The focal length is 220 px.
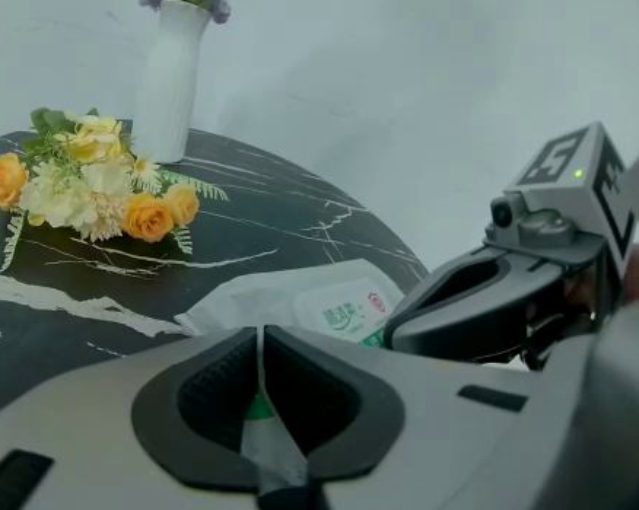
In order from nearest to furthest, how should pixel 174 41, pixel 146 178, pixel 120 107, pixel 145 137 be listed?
pixel 146 178 → pixel 174 41 → pixel 145 137 → pixel 120 107

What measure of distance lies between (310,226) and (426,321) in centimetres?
23.9

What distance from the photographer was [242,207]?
28.1 centimetres

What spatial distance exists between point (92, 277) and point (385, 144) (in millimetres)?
592

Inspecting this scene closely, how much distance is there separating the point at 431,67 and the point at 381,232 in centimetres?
40.2

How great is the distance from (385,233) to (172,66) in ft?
1.578

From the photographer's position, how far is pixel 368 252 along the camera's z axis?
14.24 inches

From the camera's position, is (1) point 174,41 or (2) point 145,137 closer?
(1) point 174,41

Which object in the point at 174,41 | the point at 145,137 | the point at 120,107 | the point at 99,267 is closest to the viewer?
the point at 99,267

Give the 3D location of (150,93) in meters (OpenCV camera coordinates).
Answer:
(-0.219, -0.221, 0.192)

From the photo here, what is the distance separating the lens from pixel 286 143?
0.574 meters

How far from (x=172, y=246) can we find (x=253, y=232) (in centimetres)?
9.9

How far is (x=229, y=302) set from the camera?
0.120 metres

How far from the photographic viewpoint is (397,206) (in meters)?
0.559

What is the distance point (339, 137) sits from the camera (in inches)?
20.86

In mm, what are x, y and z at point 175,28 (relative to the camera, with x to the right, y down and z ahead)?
(-167, -295, 153)

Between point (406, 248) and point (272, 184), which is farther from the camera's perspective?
point (406, 248)

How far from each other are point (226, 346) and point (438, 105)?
60.2 centimetres

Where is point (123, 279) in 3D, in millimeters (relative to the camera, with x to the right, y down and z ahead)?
(-142, 23, 122)

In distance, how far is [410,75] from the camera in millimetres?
417

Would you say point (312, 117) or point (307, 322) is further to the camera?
point (312, 117)

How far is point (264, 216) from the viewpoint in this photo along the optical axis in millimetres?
292

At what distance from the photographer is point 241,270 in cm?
19.7
